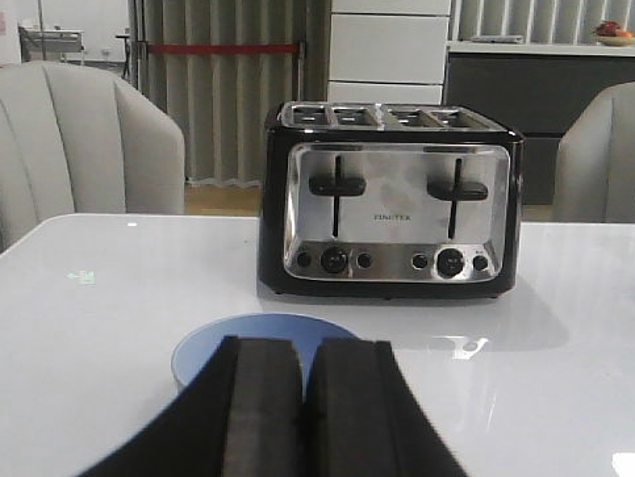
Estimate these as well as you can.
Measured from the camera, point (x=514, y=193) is 63 cm away.
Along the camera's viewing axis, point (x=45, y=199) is 149 cm out.
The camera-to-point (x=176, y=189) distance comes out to 163 cm.
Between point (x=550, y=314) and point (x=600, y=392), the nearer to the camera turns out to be point (x=600, y=392).
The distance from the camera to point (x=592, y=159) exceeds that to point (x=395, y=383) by 158 cm.
